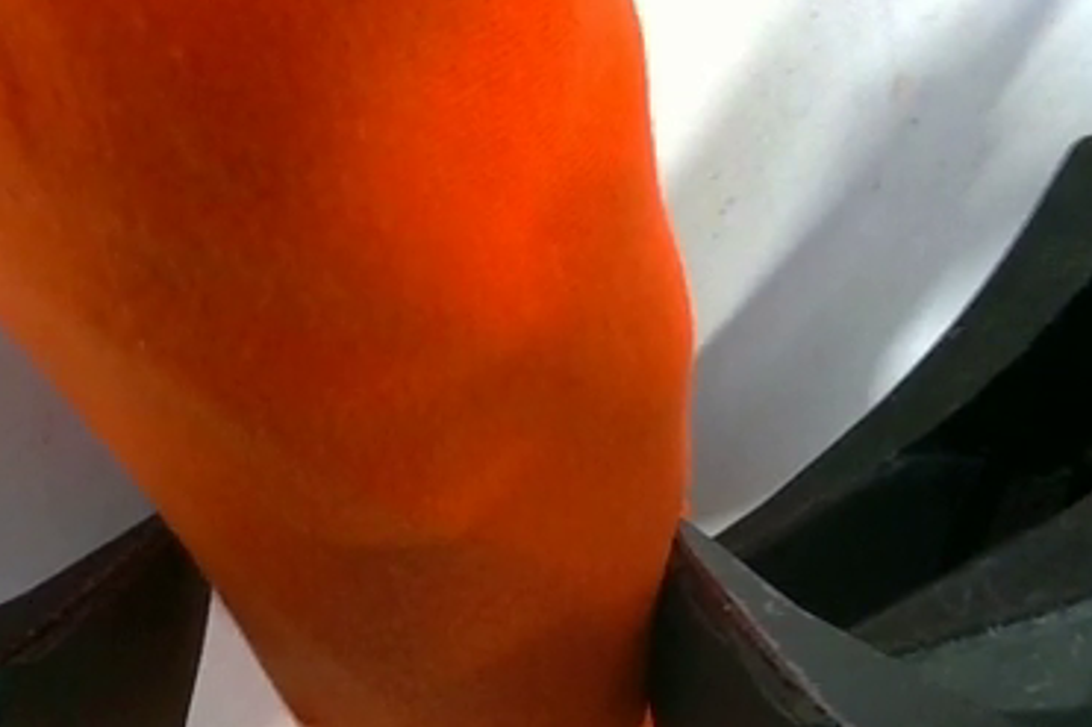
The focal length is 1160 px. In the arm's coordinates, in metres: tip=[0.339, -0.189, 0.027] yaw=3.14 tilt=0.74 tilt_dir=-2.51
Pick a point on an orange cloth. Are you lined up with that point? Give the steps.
Orange cloth: at (266, 186)
Spot straight below the gripper: (342, 472)
Error right in the picture: about -0.030 m
Error up in the picture: about 0.057 m
Picture right, in the arm's axes = (cos(yaw), sin(yaw)) = (cos(3.14), sin(3.14)) = (-1.000, 0.002)
Picture up, in the arm's axes = (-sin(yaw), cos(yaw)) = (-0.002, -1.000)
Move = error right * picture right + error up * picture up = -0.030 * (-1.000, 0.002) + 0.057 * (-0.002, -1.000) = (0.030, -0.057) m
Goal = tip + move = (0.339, -0.189) + (0.030, -0.057) = (0.369, -0.246) m
Length of the move = sqrt(0.030^2 + (-0.057)^2) = 0.064 m
Lined up (within 0.02 m)? 0.064 >= 0.02, so no
